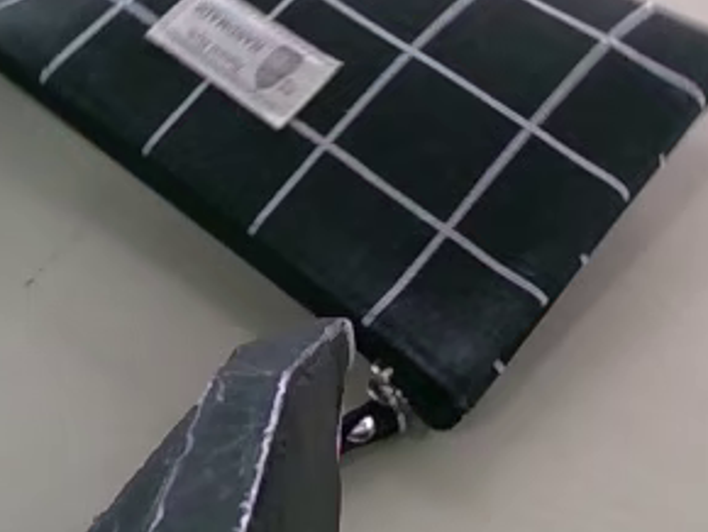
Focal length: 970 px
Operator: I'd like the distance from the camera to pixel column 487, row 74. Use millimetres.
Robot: 248 millimetres.
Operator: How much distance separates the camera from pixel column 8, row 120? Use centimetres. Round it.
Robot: 29 centimetres.
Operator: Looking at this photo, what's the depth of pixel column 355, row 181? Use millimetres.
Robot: 240 millimetres.
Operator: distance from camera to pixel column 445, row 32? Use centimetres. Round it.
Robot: 26 centimetres.
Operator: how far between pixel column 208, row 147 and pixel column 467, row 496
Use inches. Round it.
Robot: 4 inches.
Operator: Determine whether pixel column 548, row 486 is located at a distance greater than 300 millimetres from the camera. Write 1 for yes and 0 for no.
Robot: 0
